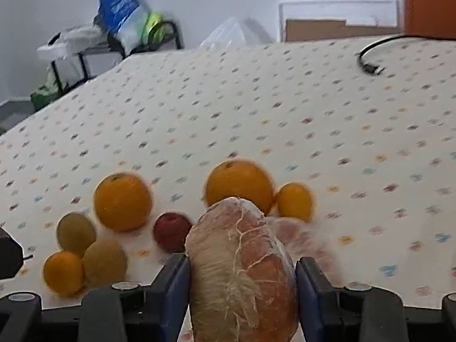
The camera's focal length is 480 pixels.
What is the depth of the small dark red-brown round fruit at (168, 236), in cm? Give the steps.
Real size ≈ 2.4 cm
Endpoints: (164, 250), (177, 213)
Apparent size = √((177 - 164)² + (250 - 213)²) = 39 px
Depth = focal length × real size / apparent size = 480 × 2.4 / 39 = 29.5 cm
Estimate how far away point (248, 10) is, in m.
1.92
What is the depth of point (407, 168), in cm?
31.6
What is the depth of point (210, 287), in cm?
12.6
